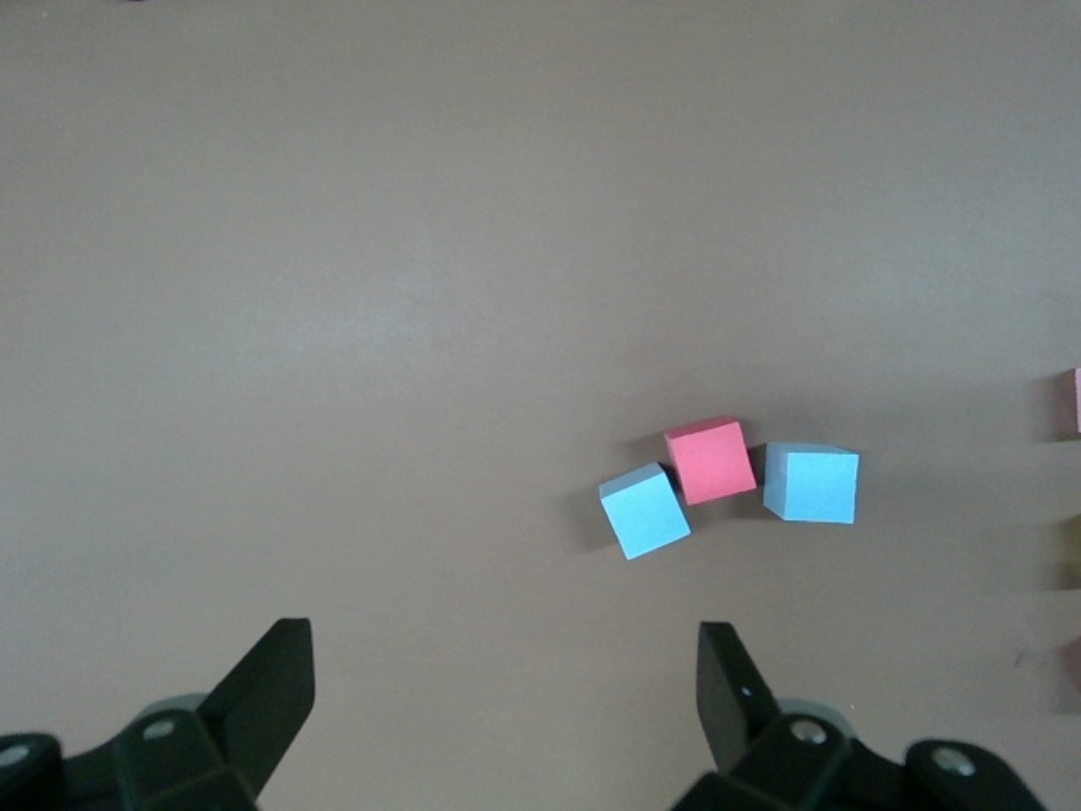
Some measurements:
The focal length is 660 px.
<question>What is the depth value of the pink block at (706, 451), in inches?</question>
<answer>22.0</answer>
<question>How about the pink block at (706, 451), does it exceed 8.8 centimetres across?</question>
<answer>Nope.</answer>
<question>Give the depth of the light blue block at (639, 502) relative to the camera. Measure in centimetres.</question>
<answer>56.6</answer>
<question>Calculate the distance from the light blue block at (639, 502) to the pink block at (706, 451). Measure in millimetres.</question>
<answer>72</answer>
